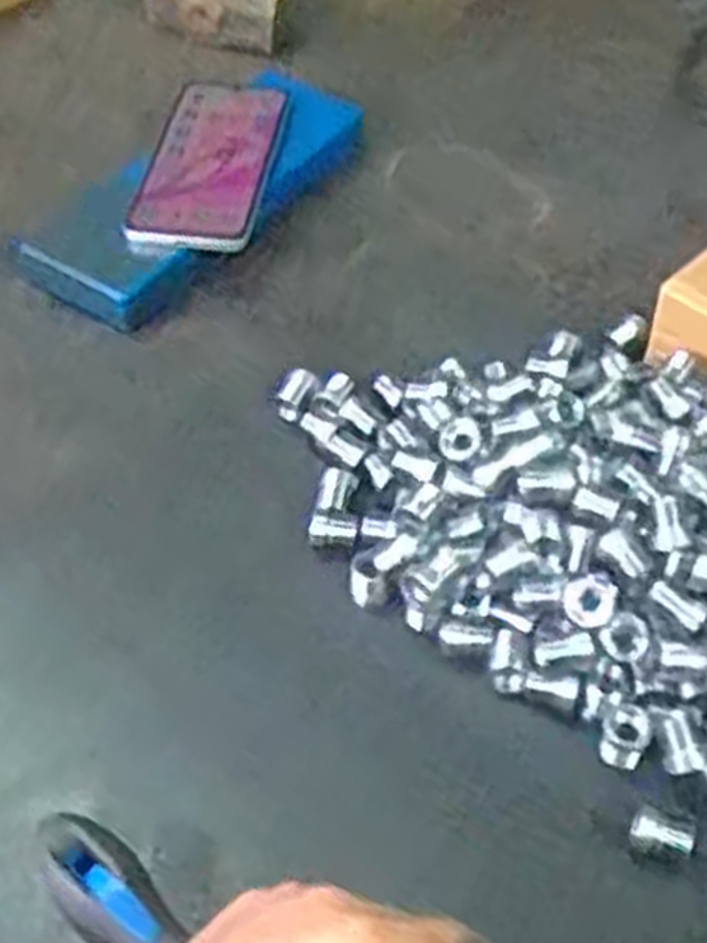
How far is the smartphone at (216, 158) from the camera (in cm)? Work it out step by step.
Edge pixels: (230, 85), (181, 248)
True size across the view ≈ 10.8 cm
Size in the image = √((230 − 181)² + (248 − 85)²) = 170 px
Focal length ≈ 1200 px
Distance = focal length × true size / size in the image = 1200 × 10.8 / 170 = 76.2 cm
